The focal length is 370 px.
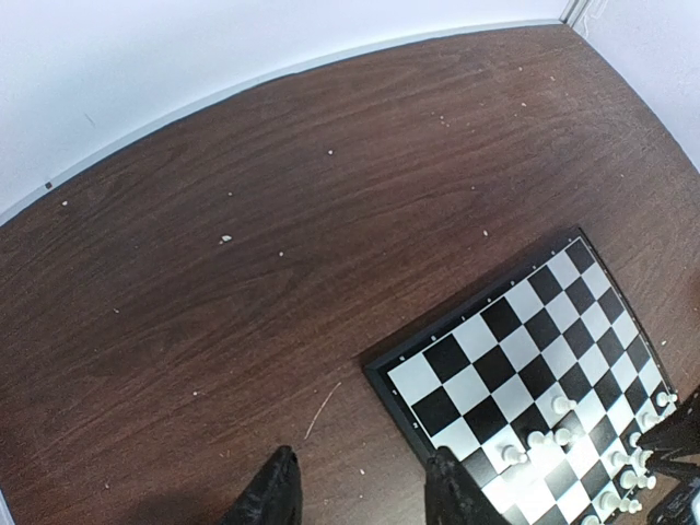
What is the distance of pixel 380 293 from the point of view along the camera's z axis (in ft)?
1.061

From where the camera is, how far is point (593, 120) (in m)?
0.446

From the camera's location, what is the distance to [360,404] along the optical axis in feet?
0.952

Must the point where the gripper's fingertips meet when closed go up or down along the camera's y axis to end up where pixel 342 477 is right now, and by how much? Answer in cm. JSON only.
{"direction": "down", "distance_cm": 11.2}

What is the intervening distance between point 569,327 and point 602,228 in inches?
6.12

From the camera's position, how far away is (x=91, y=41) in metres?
0.243

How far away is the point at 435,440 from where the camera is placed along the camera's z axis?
0.886ft

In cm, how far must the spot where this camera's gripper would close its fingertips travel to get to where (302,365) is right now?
21.0

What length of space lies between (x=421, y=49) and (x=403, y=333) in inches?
15.39

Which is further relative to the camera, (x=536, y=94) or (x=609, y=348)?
(x=536, y=94)

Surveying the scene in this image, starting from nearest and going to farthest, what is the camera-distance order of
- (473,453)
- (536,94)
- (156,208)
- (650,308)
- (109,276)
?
(473,453)
(109,276)
(156,208)
(650,308)
(536,94)

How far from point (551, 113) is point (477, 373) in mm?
380

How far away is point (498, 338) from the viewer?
30.3cm

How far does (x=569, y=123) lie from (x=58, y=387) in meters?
0.688

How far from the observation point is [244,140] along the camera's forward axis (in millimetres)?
364

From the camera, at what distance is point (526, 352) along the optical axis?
11.83 inches

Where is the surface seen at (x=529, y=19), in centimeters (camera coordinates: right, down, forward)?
(32.1, -47.9, 53.1)

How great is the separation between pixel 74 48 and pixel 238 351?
0.339 metres

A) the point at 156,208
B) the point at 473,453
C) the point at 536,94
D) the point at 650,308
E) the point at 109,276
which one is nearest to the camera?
the point at 473,453

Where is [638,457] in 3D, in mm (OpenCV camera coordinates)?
(288, 191, 274)

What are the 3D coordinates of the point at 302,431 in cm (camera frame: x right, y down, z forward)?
(-4.7, 12.8, 27.8)

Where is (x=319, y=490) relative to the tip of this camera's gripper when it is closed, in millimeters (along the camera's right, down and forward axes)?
(-33, 123, 169)

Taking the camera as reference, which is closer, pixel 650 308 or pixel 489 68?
pixel 650 308

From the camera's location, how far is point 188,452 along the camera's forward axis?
26.0 centimetres

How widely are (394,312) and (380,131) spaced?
0.200 metres

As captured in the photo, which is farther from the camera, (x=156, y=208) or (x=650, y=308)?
(x=650, y=308)

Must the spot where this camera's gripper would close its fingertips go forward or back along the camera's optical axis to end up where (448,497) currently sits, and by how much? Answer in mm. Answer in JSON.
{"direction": "back", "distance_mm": 28}
